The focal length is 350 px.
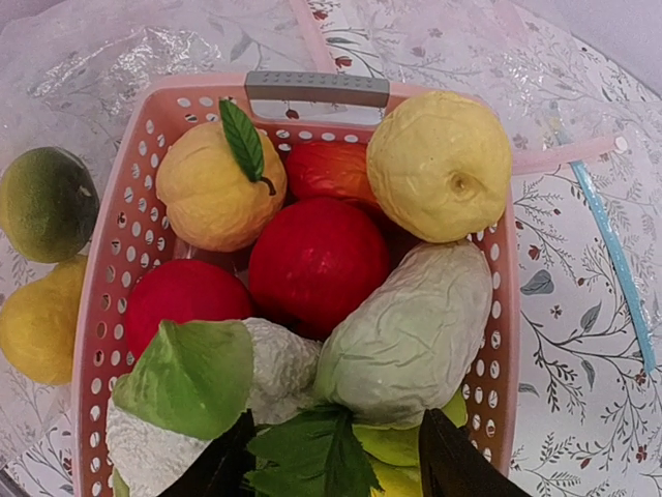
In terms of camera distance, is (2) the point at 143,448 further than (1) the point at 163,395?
Yes

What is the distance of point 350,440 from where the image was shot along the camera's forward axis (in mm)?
87

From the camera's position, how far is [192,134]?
0.174 m

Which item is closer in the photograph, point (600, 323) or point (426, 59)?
point (600, 323)

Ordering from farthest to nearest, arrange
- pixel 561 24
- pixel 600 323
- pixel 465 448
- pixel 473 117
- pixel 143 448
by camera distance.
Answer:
pixel 561 24
pixel 600 323
pixel 473 117
pixel 143 448
pixel 465 448

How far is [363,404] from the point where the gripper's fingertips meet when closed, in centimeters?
1.1

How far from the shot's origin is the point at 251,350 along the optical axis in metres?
0.104

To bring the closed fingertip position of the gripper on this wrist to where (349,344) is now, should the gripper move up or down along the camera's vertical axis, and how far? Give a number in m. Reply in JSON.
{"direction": "up", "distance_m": 0.023}

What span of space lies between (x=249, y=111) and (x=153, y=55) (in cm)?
17.8

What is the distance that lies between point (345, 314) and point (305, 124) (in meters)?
0.119

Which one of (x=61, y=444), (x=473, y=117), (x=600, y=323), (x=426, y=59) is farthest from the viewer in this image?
(x=426, y=59)

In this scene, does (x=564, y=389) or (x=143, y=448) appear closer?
(x=143, y=448)

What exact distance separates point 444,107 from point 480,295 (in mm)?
79

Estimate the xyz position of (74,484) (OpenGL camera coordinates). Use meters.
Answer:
(-0.128, -0.118, -0.115)

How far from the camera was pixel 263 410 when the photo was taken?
0.345ft

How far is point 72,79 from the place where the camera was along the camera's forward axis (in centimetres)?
27.9

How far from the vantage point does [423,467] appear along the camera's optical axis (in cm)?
8.7

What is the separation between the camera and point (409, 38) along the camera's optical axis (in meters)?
0.297

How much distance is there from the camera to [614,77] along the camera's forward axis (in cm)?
31.0

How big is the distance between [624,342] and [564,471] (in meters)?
0.121

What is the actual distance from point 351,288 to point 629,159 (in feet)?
1.133

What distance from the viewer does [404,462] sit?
0.516 ft

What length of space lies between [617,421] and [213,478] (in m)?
0.321

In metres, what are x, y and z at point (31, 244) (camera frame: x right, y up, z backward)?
(-0.174, 0.001, -0.152)

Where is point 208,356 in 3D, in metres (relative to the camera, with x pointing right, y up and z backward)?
(-0.033, -0.029, -0.088)

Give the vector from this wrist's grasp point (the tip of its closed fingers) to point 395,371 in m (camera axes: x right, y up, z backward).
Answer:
(0.017, 0.017, -0.002)

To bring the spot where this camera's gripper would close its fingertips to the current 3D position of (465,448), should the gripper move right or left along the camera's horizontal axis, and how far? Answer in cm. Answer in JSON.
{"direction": "right", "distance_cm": 2.9}
